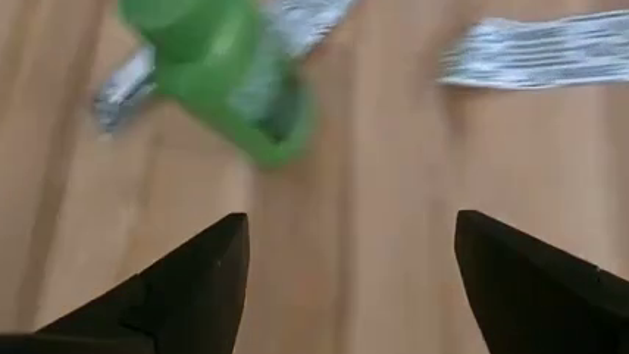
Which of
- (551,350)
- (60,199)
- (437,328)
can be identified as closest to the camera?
(551,350)

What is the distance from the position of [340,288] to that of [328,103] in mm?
74

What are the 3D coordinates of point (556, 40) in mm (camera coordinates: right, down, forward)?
(92, -52, 178)

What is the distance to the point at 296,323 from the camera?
179 millimetres

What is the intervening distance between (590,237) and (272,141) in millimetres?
113

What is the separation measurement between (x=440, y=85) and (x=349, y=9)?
5.3 cm

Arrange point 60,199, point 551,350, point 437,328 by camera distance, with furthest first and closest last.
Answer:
1. point 60,199
2. point 437,328
3. point 551,350

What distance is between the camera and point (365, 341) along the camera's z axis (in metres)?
0.172

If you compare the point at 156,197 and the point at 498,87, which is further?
the point at 156,197

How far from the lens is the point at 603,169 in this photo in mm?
166

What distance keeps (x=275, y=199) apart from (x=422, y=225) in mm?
58

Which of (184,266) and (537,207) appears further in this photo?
(537,207)

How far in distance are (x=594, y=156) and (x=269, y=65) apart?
11.8 centimetres

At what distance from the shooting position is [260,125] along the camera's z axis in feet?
0.497

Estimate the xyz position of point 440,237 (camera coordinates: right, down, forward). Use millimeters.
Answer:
(45, 22, 174)

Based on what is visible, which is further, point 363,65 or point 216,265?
point 363,65

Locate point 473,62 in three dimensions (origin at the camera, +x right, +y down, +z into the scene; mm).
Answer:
(60, -43, 176)

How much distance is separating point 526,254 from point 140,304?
62mm

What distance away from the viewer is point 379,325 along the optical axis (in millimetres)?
172

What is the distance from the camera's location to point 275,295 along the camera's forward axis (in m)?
0.183

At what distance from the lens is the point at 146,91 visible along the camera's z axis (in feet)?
0.687

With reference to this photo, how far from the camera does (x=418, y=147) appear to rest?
183 mm

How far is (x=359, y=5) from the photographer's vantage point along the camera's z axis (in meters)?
0.203
